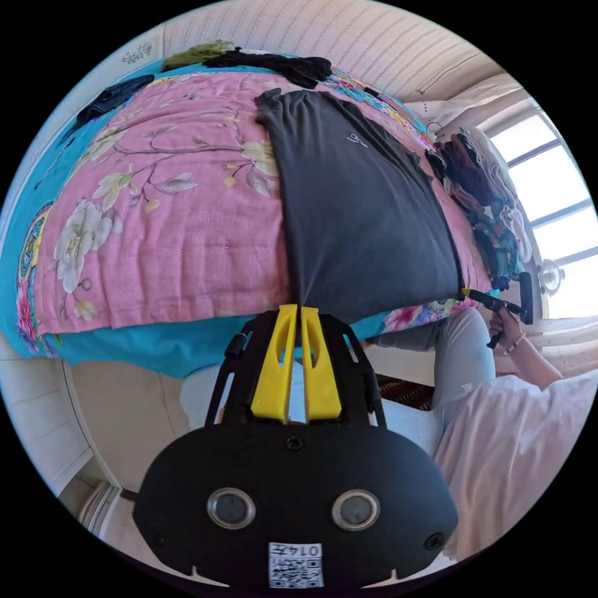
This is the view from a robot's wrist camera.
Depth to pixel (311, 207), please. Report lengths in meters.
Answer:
It's about 0.193 meters away.
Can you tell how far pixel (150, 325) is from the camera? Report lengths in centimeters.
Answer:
The camera is 14.4 centimeters from pixel (150, 325).
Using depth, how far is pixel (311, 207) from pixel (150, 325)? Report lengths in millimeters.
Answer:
About 227 millimeters.
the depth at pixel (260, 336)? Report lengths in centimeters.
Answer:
The depth is 9.2 centimeters.
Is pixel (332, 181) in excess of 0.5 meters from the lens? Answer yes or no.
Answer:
no
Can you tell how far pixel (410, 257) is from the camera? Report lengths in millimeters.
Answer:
252 millimeters.
